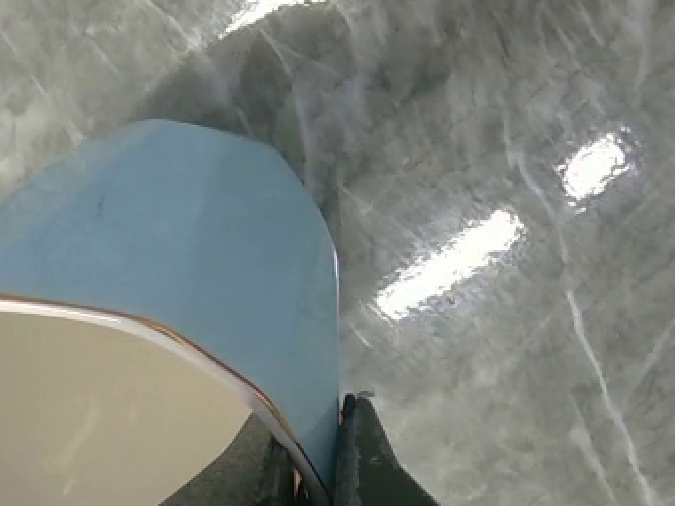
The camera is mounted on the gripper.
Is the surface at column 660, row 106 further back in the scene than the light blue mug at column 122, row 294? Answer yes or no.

yes

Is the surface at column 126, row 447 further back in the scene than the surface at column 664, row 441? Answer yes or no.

no

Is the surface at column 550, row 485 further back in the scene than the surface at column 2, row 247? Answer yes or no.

yes

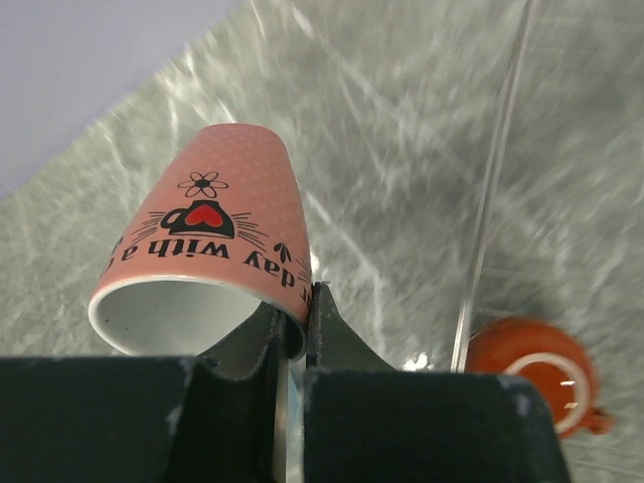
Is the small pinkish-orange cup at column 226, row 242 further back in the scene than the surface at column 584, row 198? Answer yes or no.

no

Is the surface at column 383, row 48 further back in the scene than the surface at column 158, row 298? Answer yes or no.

yes

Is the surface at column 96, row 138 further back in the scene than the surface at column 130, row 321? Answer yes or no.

yes

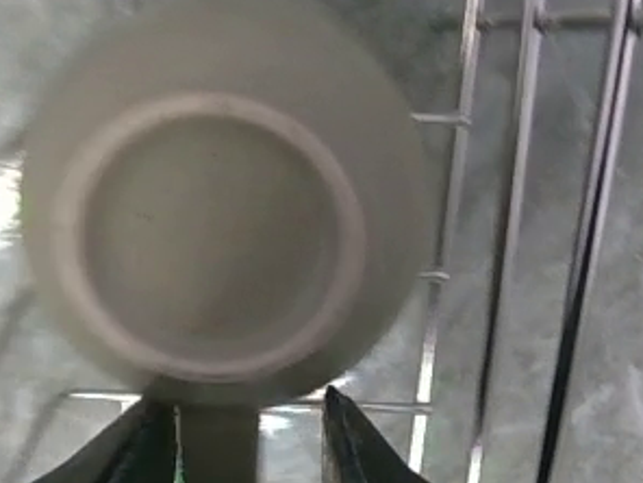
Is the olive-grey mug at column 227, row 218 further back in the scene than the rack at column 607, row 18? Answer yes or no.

no

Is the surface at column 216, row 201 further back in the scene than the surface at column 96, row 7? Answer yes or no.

no

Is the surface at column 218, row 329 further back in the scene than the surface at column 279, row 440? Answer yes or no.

no

